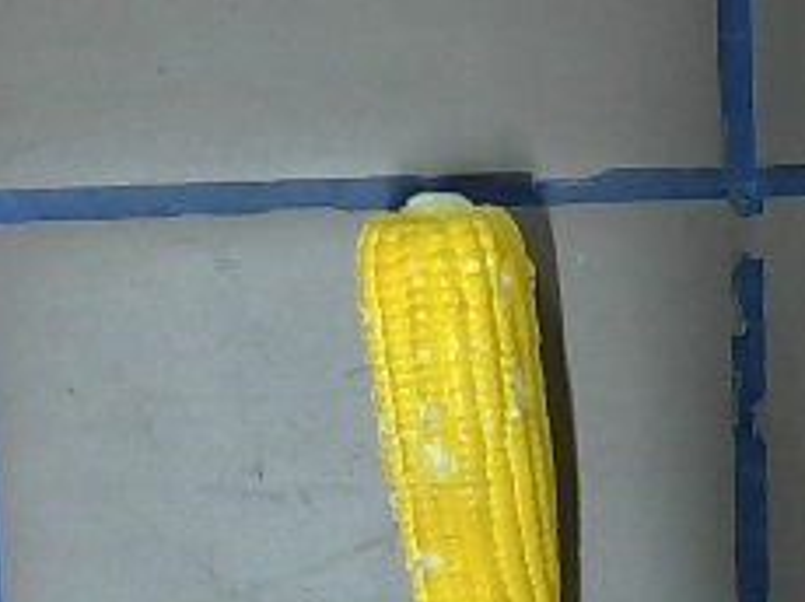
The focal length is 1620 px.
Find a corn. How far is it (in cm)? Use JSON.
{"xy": [449, 327], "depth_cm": 44.9}
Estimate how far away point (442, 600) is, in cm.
46.4
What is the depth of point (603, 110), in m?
0.49
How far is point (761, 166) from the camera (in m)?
0.49
